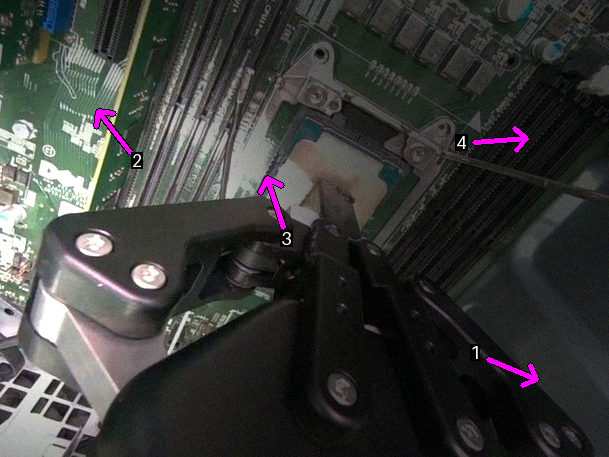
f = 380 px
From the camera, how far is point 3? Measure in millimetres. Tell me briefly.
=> 161 mm from the camera.
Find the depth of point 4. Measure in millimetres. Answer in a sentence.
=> It's 151 mm away.
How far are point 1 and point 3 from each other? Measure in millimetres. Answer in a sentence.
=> They're about 132 mm apart.
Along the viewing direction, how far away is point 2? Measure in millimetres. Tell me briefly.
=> About 152 mm from the camera.
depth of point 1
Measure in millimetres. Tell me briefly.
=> 142 mm, roughly.
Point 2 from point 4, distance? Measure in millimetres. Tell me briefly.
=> About 174 mm.
